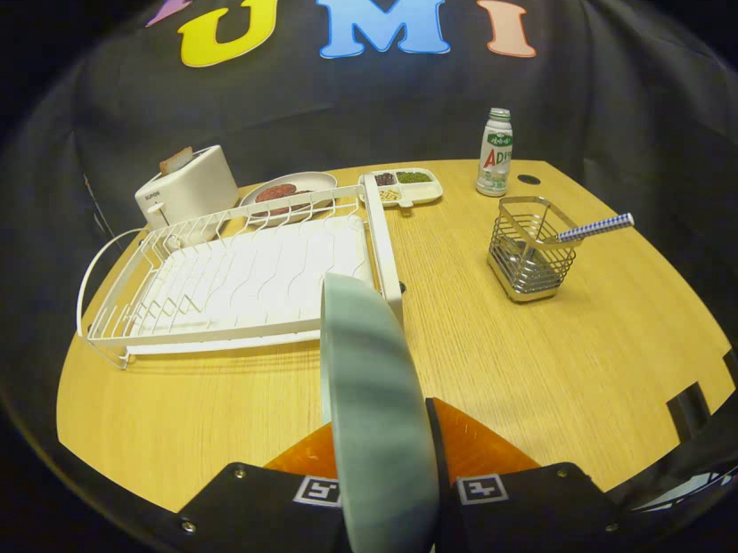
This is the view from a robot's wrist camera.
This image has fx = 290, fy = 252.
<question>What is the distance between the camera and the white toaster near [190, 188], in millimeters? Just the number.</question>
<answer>420</answer>
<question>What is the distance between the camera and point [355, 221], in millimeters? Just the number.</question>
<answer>459</answer>
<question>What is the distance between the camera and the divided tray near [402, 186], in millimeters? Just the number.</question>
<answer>544</answer>
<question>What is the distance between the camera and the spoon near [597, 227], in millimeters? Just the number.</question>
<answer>208</answer>
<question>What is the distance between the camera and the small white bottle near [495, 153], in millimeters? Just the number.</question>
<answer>448</answer>
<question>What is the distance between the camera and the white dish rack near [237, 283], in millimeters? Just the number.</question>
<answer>381</answer>
